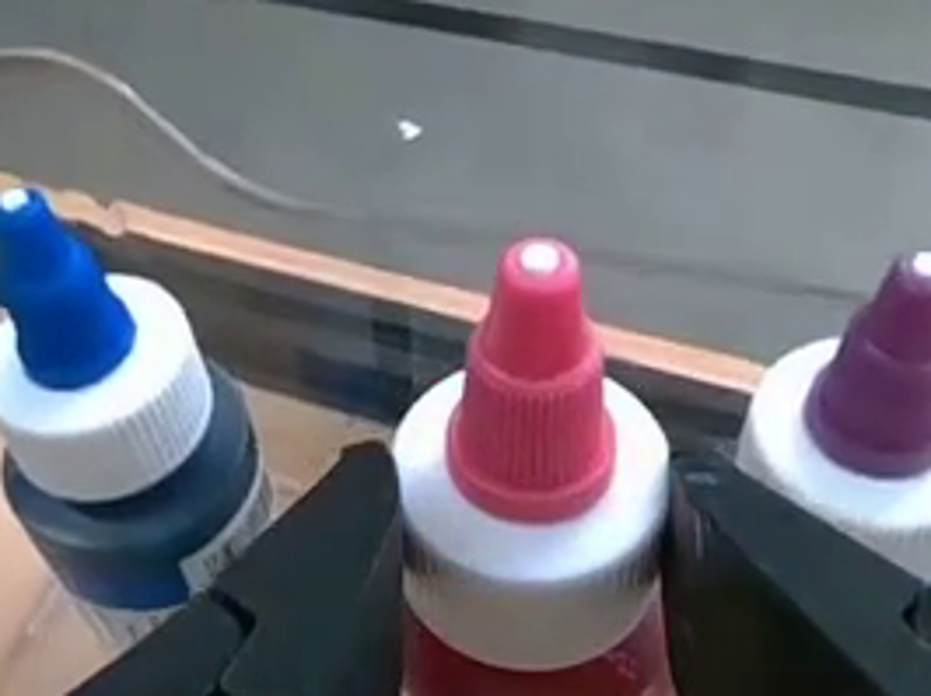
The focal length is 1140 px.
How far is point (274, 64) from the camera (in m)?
1.736
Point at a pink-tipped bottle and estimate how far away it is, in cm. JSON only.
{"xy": [533, 452], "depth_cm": 9.5}
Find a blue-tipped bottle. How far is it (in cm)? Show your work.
Position in the image: (127, 466)
Opposite edges: (3, 463), (190, 333)
Size in the image = √((190 − 3)² + (463 − 333)²) = 228 px
Real size ≈ 2.9 cm
Distance = focal length × real size ÷ size in the image = 1140 × 2.9 ÷ 228 = 14.5 cm
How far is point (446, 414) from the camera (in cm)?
10.7
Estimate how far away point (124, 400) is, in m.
0.144
